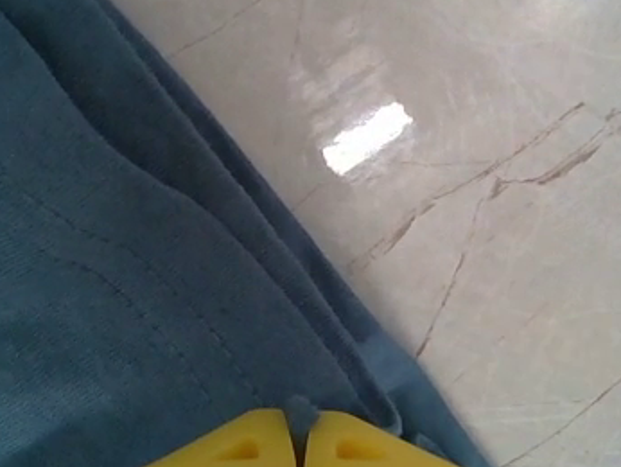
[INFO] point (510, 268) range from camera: 0.129 meters
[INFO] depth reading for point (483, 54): 0.107 meters
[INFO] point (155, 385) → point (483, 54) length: 0.071 meters
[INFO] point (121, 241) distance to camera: 0.095 meters
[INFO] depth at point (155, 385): 0.107 meters
